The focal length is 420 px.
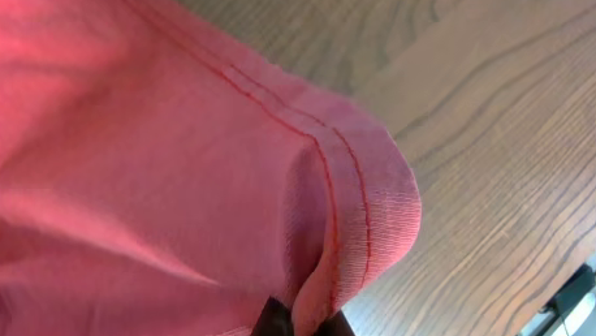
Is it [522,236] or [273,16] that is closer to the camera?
[273,16]

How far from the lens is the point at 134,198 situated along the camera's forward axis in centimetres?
24.9

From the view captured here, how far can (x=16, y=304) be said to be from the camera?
9.41 inches

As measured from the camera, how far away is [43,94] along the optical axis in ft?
0.763

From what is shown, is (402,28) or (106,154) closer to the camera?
(106,154)

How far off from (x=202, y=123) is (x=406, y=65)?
0.150m

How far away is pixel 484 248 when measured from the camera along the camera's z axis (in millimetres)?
347

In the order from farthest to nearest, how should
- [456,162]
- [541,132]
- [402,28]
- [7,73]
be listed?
[541,132], [456,162], [402,28], [7,73]

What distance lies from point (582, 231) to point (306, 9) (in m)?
0.317

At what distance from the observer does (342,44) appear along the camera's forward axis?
0.285m

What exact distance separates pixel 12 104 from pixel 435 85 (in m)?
0.271

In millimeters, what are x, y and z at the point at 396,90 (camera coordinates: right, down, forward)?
(70, -55, 302)

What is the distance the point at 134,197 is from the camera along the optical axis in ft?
0.816

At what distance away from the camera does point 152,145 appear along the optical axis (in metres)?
0.251

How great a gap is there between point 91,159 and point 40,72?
0.054 meters

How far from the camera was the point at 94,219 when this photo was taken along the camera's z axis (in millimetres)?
242

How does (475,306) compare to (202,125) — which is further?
(475,306)

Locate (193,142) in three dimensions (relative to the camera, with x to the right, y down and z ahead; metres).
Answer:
(-0.063, -0.015, 0.256)

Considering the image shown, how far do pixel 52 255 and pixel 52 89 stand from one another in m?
0.095

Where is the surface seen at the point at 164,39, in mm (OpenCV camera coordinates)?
(-78, -75, 247)

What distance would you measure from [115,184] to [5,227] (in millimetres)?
63

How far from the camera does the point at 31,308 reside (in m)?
0.241

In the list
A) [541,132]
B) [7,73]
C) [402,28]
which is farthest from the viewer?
[541,132]
